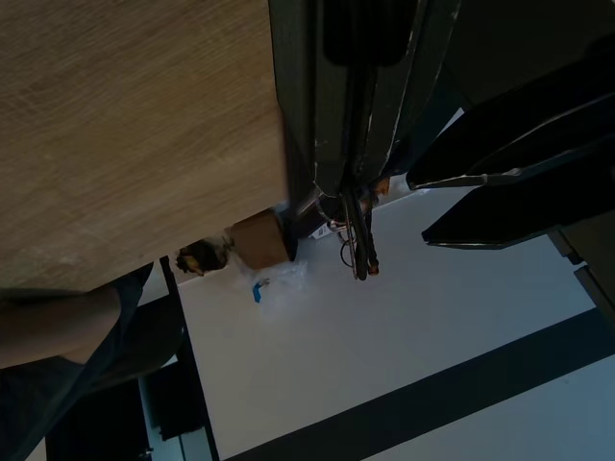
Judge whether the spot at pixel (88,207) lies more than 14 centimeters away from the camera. Yep
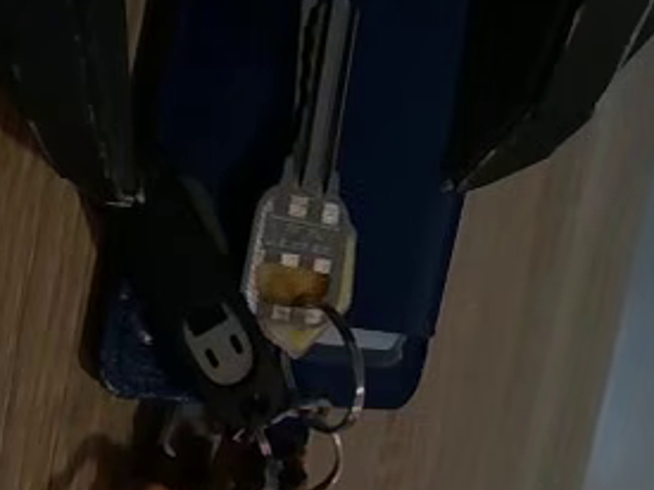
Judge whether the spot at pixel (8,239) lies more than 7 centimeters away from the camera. Yep
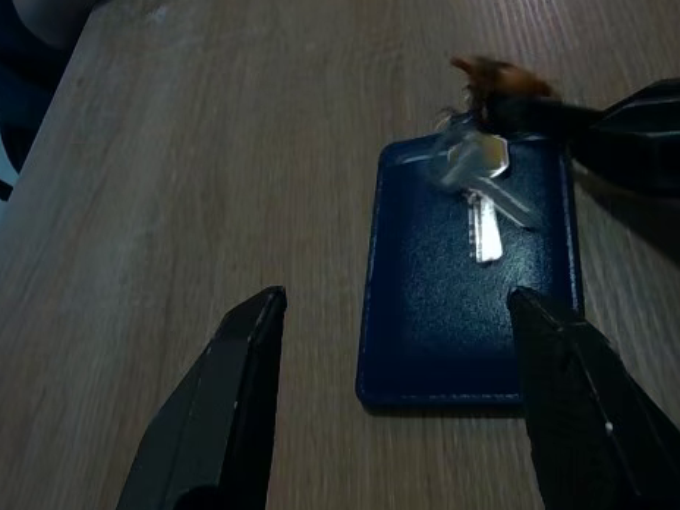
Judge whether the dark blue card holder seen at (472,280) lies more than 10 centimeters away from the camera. Yep
